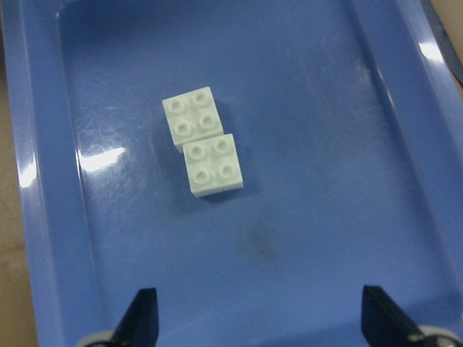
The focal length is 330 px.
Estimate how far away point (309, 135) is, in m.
0.22
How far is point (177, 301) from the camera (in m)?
0.20
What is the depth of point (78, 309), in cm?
19.4
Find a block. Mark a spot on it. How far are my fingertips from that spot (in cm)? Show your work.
Where the fingertips would meet: pixel (258, 296), depth ~ 16.0 cm
Block: pixel (192, 115), depth ~ 20.8 cm
Ahead = object depth - fingertip depth = 20.8 - 16.0 = 4.8 cm
Right of the fingertips ~ -3.8 cm
Down from the fingertips ~ -9.5 cm
Distance = sqrt(ahead**2 + right**2 + down**2) = sqrt(4.8**2 + (-3.8)**2 + (-9.5)**2) = 11.3 cm
